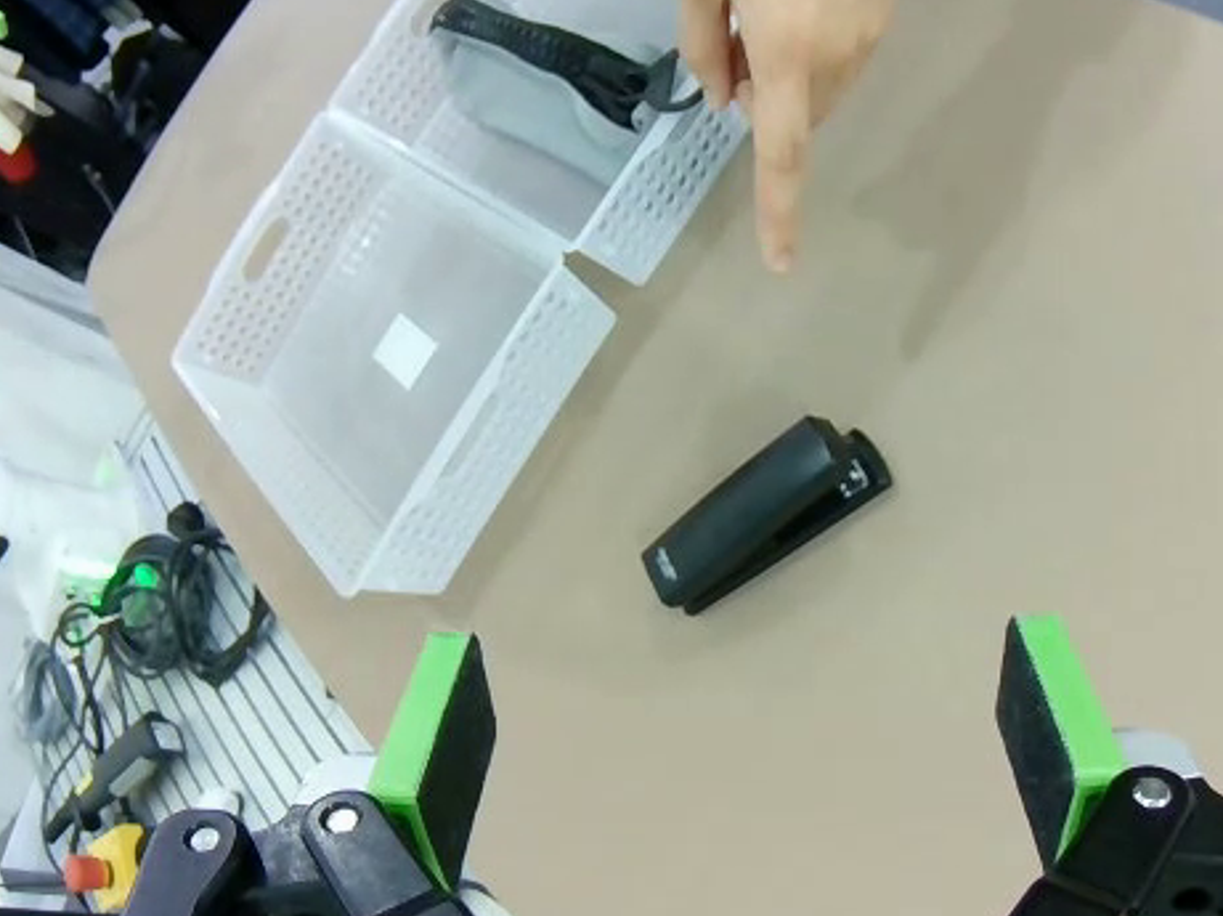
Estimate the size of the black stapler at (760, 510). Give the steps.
Actual span ≈ 12.1 cm
Edge pixels: (652, 582), (869, 438)
Apparent span = √((869 − 652)² + (582 − 438)²) = 260 px
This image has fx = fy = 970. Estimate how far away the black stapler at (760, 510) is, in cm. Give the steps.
Distance = focal length × actual span / apparent span = 970 × 12.1 / 260 = 45.1 cm
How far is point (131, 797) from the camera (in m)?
0.791
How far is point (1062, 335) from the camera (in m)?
0.429
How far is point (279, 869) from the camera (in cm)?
8.7
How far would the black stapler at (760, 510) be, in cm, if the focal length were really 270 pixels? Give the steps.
Distance = focal length × actual span / apparent span = 270 × 12.1 / 260 = 12.6 cm
